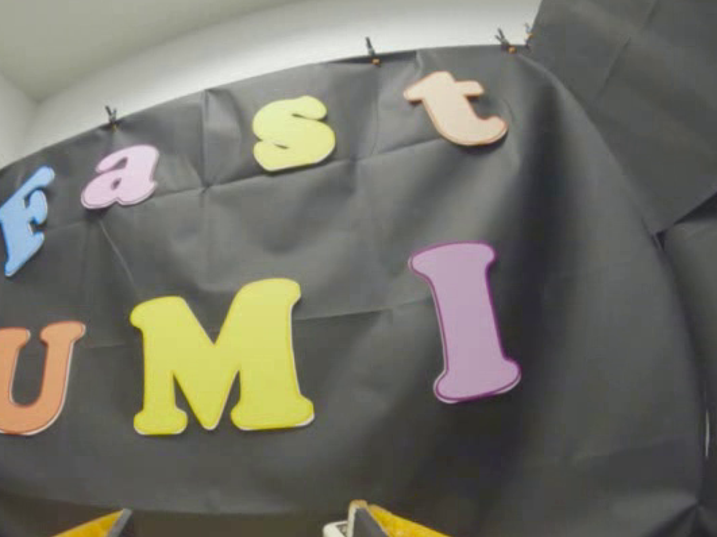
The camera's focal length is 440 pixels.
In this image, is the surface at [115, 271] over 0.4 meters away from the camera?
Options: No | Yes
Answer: Yes
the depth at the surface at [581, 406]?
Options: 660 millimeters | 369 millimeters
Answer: 660 millimeters
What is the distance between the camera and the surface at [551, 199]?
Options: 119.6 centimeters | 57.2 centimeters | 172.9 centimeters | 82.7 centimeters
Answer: 82.7 centimeters
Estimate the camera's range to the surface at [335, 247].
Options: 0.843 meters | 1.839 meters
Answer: 0.843 meters
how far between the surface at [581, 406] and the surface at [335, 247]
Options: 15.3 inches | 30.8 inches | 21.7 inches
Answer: 21.7 inches
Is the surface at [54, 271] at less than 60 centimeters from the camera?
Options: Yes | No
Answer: No
